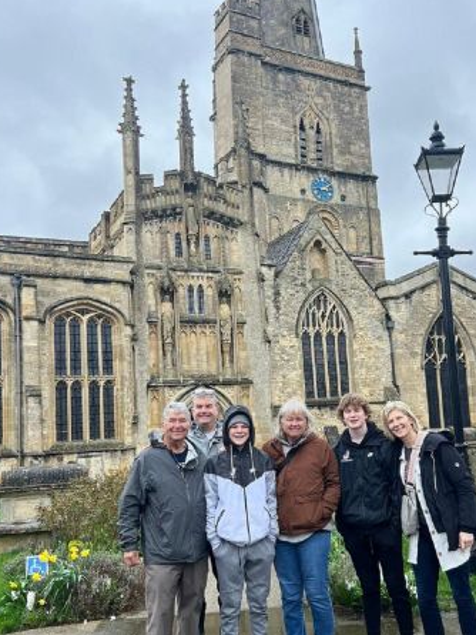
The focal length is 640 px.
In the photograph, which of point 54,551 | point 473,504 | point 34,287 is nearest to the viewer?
point 473,504

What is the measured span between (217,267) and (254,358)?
3673 mm

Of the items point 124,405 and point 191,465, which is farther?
point 124,405

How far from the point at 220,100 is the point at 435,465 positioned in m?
38.3

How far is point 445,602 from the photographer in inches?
245

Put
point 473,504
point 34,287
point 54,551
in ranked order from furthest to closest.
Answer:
point 34,287, point 54,551, point 473,504

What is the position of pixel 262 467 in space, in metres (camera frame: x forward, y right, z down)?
(4.82, 0.19, 1.14)

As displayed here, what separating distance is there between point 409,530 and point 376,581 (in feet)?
1.73

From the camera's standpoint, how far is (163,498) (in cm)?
459

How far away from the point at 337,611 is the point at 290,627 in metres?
1.77

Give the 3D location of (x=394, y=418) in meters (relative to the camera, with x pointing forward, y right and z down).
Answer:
(4.87, 1.21, 0.79)

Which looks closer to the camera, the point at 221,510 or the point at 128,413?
the point at 221,510

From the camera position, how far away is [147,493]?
4647 mm

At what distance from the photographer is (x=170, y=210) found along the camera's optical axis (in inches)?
935

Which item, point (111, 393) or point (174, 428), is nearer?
point (174, 428)

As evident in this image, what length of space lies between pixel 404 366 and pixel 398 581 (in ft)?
72.5

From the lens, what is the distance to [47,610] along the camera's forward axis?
6.76 metres

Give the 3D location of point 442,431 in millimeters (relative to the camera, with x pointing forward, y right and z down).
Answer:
(4861, 1596, 889)

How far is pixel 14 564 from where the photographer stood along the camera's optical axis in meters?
7.77

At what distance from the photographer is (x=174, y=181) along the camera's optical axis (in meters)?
24.1

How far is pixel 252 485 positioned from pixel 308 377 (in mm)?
20250

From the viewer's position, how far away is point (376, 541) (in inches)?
186

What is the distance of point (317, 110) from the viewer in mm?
40852
